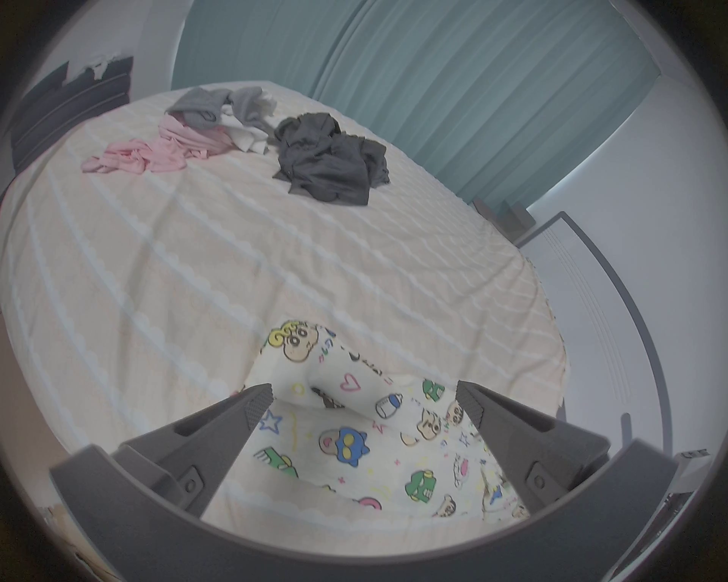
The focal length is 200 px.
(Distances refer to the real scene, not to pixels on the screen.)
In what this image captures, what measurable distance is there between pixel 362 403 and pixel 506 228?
1582 mm

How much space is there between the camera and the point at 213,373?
0.156 metres

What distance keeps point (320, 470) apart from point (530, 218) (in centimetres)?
168.5

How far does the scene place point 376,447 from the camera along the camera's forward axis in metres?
0.189

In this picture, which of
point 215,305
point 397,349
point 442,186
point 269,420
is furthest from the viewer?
point 442,186

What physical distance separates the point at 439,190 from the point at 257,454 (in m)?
1.122

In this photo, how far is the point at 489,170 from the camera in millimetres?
1127

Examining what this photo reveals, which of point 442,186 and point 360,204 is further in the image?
point 442,186

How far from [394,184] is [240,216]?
523 millimetres

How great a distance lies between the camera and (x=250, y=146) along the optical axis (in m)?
0.336

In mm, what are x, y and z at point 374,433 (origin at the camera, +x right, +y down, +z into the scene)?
(13, 166, 197)

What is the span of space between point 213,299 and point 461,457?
0.394 metres

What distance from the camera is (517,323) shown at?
0.498 m

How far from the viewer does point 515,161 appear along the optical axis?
101.2cm

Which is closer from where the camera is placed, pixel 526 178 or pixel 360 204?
pixel 360 204

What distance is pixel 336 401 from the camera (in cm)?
18.8

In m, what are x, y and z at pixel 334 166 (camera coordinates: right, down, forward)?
(-0.059, -0.254, 0.358)

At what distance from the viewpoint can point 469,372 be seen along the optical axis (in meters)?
0.332

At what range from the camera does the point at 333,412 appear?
0.626 ft

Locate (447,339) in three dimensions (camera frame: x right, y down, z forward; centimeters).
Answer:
(15.7, 9.1, 34.6)

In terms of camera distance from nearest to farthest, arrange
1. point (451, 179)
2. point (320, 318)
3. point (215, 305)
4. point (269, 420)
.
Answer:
point (269, 420) < point (215, 305) < point (320, 318) < point (451, 179)

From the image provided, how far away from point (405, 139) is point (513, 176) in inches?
33.58

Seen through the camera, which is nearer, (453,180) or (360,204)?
(360,204)
